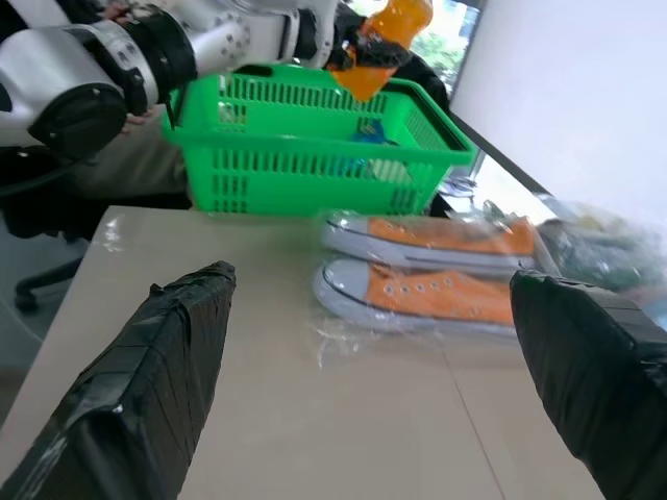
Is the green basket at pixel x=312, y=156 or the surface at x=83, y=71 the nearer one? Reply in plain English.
Between the green basket at pixel x=312, y=156 and the surface at x=83, y=71, the one that comes first in depth is the surface at x=83, y=71.

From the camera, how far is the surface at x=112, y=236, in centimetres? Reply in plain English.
The depth of the surface at x=112, y=236 is 46.7cm.

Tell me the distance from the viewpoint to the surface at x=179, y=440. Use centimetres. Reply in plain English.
The estimated depth of the surface at x=179, y=440 from the camera is 6.9cm.

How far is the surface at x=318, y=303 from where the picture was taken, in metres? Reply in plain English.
The estimated depth of the surface at x=318, y=303 from the camera is 0.438m.

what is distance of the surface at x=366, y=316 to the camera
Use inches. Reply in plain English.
From where the picture was taken, the surface at x=366, y=316 is about 15.8in away.

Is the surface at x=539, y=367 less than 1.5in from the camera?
nope

